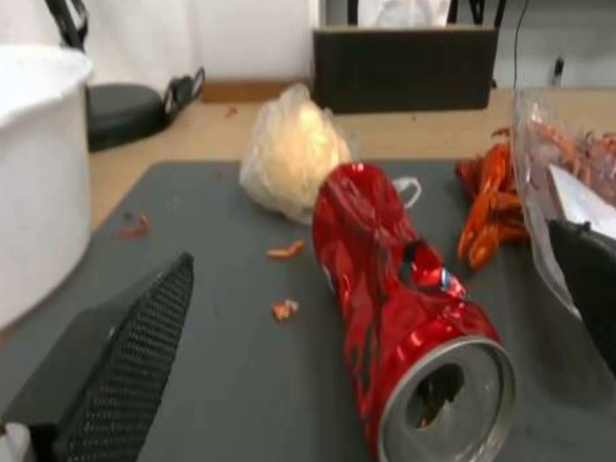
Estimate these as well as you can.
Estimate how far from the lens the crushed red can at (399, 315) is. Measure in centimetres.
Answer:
approximately 14.8 centimetres
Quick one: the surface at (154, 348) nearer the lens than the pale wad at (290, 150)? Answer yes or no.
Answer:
yes
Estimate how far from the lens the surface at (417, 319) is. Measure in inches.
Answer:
approximately 5.6 inches
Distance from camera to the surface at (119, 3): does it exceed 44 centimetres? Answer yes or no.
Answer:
yes
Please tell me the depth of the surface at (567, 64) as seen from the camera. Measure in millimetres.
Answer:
approximately 2554 millimetres
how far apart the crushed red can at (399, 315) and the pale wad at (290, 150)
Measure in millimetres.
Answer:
approximately 181 millimetres
